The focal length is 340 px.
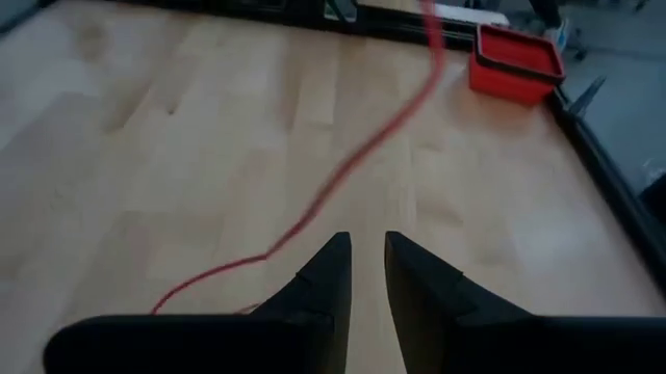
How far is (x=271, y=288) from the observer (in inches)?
9.83

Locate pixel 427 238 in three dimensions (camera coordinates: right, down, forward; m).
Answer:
(0.080, 0.044, 0.297)

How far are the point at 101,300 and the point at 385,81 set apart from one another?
388 millimetres

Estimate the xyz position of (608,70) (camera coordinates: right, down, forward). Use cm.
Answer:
(189.8, -82.8, 232.6)

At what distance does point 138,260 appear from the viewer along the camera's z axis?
0.251m

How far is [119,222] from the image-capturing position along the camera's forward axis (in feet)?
0.883

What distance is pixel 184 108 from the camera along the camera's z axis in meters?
0.368

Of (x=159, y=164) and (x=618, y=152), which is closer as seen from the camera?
(x=159, y=164)

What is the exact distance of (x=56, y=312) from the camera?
220 mm

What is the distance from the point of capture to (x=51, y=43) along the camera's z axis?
1.360 ft

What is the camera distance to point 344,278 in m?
0.073

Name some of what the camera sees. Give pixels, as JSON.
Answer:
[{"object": "cord", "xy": [343, 170]}, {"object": "small red bin", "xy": [516, 62]}]

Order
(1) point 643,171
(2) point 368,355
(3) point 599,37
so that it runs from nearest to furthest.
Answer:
(2) point 368,355 → (1) point 643,171 → (3) point 599,37

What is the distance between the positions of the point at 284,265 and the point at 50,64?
1.240 ft

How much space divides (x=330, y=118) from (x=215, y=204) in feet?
0.543

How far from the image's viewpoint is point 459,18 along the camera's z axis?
0.590 meters

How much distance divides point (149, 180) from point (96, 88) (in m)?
0.161

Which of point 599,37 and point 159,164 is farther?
point 599,37
